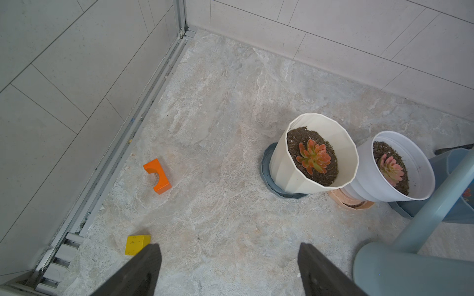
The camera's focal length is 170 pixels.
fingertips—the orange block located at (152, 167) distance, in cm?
28.6 centimeters

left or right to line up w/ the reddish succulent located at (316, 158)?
Right

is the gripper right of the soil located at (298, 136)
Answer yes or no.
No

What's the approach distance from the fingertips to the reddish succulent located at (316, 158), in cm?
20.8 centimeters

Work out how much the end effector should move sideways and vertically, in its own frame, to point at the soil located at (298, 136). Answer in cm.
14.0 centimeters to the right, 3.2 centimeters down

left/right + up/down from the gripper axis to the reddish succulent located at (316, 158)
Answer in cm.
16.0 centimeters to the right, 5.6 centimeters down

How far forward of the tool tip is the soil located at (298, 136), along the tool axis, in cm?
25.6 centimeters

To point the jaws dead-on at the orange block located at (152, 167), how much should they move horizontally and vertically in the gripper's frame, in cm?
15.7 centimeters to the left, 8.1 centimeters down

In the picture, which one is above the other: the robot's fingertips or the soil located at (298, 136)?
The soil located at (298, 136)

